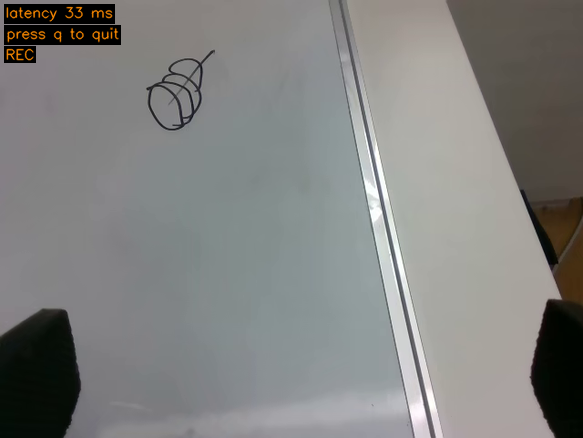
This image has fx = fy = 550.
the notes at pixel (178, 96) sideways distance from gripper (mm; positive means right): -99
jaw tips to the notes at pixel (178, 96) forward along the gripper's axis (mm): 381
